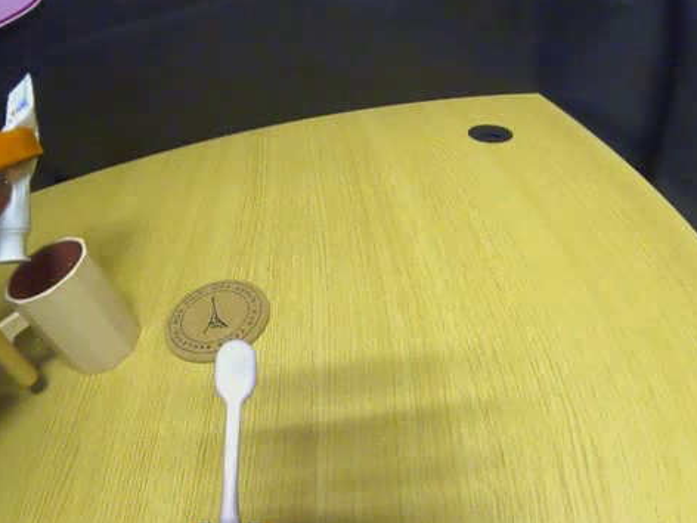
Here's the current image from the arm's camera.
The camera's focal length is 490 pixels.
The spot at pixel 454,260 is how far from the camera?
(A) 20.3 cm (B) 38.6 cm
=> B
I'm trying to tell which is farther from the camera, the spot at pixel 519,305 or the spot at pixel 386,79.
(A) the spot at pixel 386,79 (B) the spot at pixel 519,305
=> A
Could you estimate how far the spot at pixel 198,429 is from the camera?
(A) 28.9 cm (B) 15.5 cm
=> A
